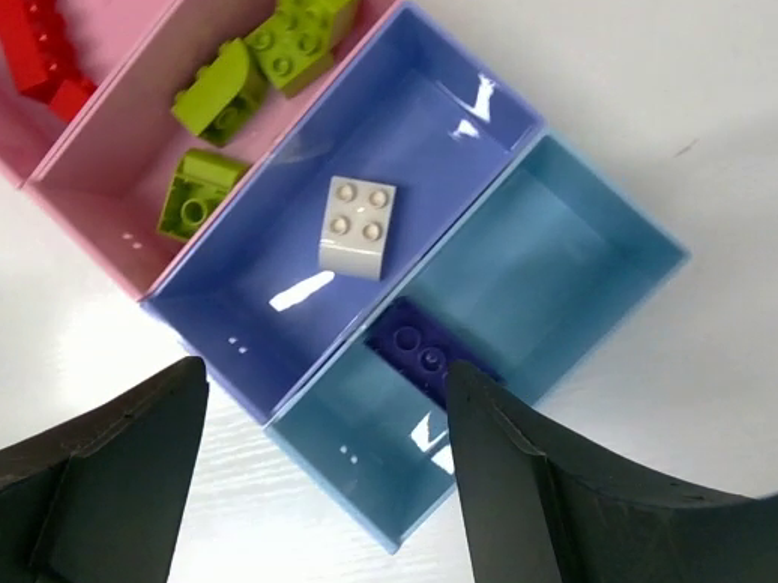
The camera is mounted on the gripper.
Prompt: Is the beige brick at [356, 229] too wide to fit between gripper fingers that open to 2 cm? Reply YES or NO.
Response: YES

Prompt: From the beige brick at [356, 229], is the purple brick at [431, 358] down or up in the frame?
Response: Down

